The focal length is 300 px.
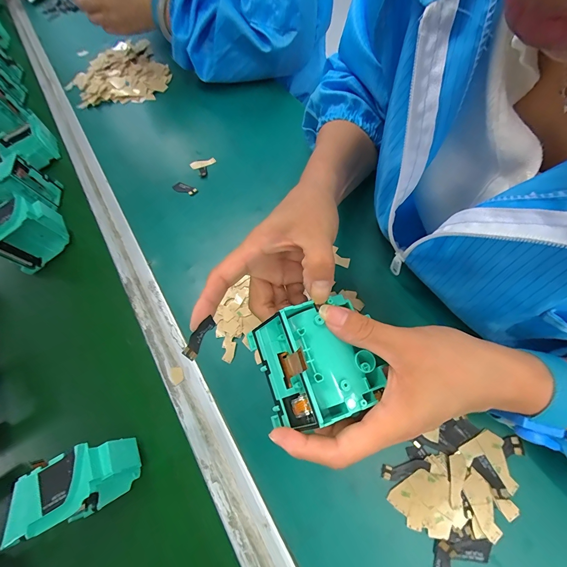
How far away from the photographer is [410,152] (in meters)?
0.194

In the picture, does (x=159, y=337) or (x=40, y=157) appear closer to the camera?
(x=159, y=337)

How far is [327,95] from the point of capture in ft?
1.025

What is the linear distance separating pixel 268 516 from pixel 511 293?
247 mm

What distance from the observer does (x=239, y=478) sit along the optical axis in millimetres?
257

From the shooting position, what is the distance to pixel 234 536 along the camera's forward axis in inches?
9.58

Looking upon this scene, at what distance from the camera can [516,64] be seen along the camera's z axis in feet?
0.556

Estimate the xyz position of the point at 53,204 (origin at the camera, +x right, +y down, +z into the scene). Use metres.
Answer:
(-0.336, -0.115, 0.435)

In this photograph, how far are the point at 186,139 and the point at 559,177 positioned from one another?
574mm

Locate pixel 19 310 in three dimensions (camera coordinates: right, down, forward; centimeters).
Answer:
(-33.5, 3.4, 37.6)

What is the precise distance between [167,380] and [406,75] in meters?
0.334

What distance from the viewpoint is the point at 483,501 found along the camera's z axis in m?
0.219

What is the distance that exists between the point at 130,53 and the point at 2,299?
0.504 m

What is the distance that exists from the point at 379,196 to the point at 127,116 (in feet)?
1.545

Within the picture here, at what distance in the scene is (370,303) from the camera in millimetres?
298

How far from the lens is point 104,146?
0.504 m

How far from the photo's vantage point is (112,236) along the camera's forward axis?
395 mm

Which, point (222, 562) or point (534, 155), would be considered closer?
point (534, 155)

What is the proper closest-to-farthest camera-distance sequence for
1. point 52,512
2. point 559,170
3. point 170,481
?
1. point 559,170
2. point 52,512
3. point 170,481

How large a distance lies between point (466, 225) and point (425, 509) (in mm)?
208

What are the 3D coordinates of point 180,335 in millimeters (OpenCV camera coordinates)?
(-113, 56, 324)

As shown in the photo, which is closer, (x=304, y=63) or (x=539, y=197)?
(x=539, y=197)

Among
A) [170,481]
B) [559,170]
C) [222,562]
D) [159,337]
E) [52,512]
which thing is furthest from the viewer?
[159,337]
